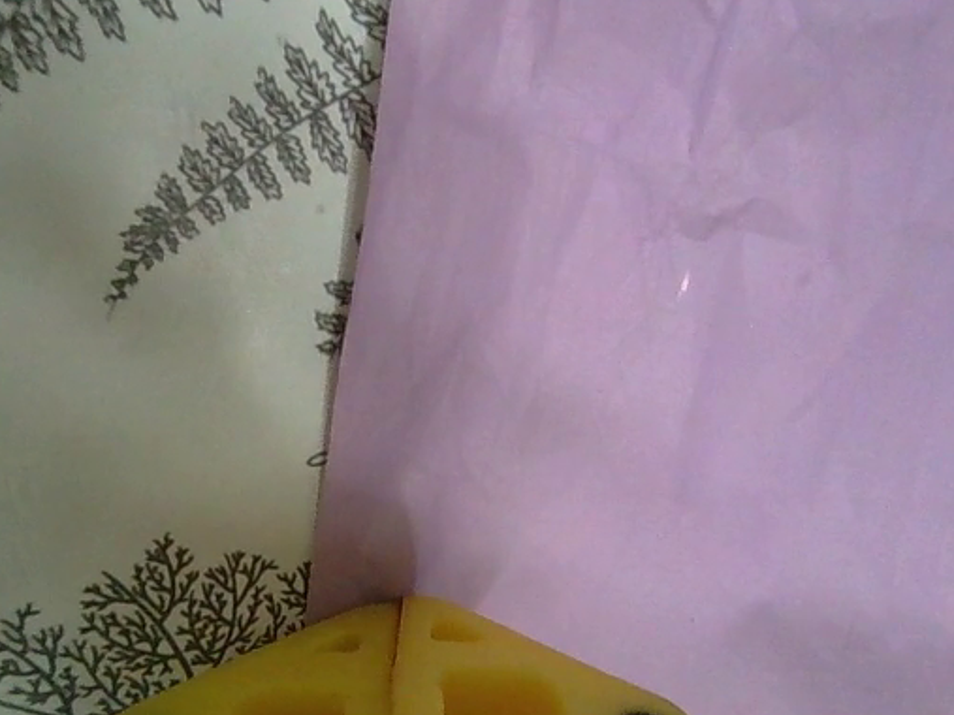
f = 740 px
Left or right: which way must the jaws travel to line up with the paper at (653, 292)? Right
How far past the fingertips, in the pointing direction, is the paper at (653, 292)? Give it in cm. 2.4cm
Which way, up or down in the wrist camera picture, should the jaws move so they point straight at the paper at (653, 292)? Up
